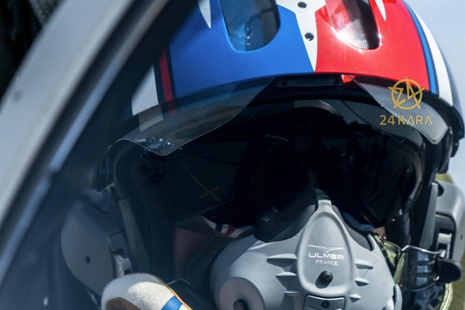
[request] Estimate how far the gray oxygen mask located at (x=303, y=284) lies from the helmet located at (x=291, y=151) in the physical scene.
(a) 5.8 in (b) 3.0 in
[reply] b
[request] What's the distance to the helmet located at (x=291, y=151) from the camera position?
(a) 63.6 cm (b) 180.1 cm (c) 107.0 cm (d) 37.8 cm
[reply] a
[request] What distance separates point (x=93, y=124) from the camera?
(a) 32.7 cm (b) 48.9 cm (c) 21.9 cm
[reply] b
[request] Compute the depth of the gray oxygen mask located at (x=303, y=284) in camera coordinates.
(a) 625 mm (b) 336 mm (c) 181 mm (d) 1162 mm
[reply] a
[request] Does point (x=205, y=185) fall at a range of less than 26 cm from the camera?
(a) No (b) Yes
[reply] a
